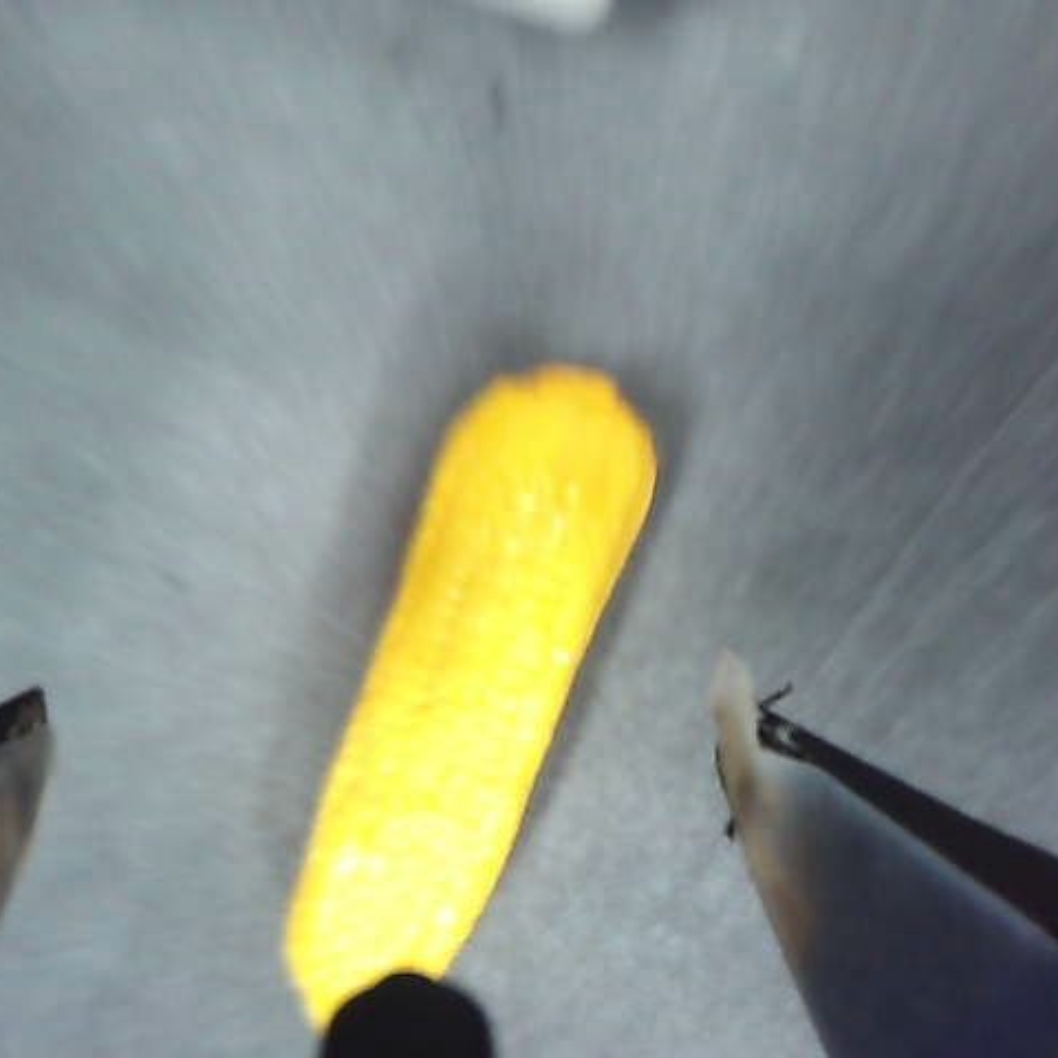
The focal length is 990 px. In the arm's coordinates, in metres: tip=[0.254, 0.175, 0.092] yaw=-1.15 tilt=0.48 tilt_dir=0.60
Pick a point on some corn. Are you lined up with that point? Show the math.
Corn: pixel (483, 673)
Spot straight below the gripper: (416, 688)
Error right in the image: about 0.012 m
Error up in the image: about 0.003 m
Image right, in the arm's axes = (cos(yaw), sin(yaw)) = (cos(-1.15), sin(-1.15)) = (0.408, -0.913)
Image up, in the arm's axes = (-sin(yaw), cos(yaw)) = (0.913, 0.408)
Move = error right * image right + error up * image up = 0.012 * (0.408, -0.913) + 0.003 * (0.913, 0.408) = (0.008, -0.010) m
New position = tip + move = (0.254, 0.175) + (0.008, -0.010) = (0.262, 0.165) m
Length of the move = sqrt(0.008^2 + (-0.010)^2) = 0.013 m
Lined up (within 0.02 m)? 0.013 < 0.02, so yes
